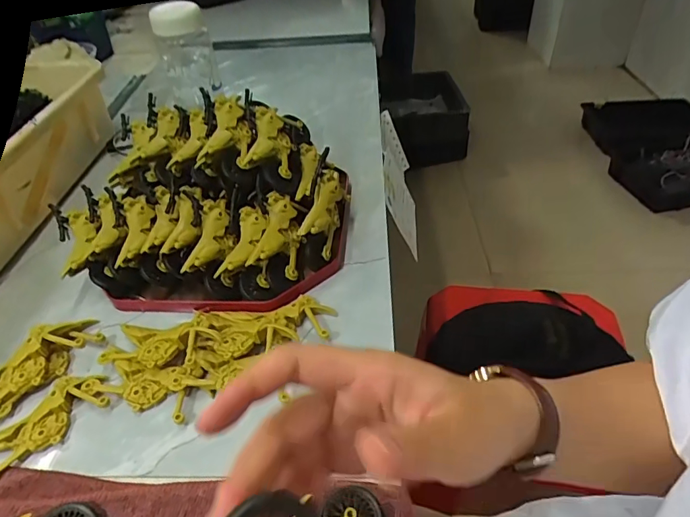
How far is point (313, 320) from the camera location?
0.41m

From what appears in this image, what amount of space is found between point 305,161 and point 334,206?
7.3 cm

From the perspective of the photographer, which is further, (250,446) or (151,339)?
(151,339)

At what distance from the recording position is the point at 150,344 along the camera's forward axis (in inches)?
15.34

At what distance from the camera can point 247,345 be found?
37.8 centimetres

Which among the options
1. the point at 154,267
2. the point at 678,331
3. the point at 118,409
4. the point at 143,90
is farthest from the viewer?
the point at 143,90

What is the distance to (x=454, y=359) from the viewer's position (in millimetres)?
653

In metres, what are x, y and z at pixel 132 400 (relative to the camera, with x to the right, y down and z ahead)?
(-0.158, 0.106, 0.359)

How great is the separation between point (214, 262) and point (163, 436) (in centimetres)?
15.2

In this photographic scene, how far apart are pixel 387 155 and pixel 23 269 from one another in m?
0.41

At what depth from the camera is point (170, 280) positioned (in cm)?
44.2

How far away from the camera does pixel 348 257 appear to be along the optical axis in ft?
1.55

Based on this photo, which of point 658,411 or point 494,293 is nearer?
point 658,411

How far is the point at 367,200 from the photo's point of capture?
0.53m

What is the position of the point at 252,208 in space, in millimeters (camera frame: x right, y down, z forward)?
(-88, -48, 460)

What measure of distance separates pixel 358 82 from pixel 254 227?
42.2 centimetres

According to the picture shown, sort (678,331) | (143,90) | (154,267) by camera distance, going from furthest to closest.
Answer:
(143,90)
(154,267)
(678,331)

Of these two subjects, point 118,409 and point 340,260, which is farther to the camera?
point 340,260

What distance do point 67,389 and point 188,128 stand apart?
279mm

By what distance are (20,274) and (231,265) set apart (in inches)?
9.03

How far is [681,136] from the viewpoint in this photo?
70.24 inches

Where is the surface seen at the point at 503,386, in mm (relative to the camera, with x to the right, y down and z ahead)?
(80, 64, 242)

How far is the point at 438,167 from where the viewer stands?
1.80m
